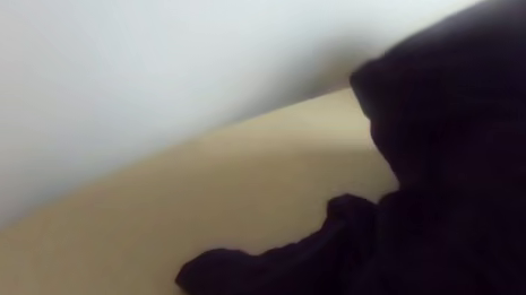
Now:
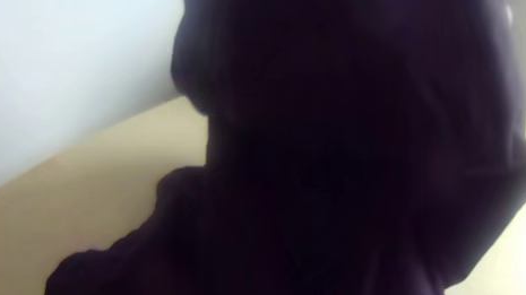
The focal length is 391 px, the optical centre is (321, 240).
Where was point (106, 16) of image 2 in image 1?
[250, 2]
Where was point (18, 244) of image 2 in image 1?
[161, 227]
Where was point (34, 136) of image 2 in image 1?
[166, 114]
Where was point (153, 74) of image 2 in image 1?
[292, 65]
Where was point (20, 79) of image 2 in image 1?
[156, 55]
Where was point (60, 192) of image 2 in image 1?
[207, 178]
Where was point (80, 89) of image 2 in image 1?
[219, 73]
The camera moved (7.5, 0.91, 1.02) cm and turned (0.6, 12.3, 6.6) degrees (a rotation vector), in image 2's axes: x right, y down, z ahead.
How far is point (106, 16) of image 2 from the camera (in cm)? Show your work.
Match in image 1: (250, 2)
Lens distortion: too large to triangulate
Depth by eye ≈ 44.9 cm
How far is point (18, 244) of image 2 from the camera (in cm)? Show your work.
Match in image 1: (161, 227)
Lens distortion: too large to triangulate
Depth by eye ≈ 30.3 cm
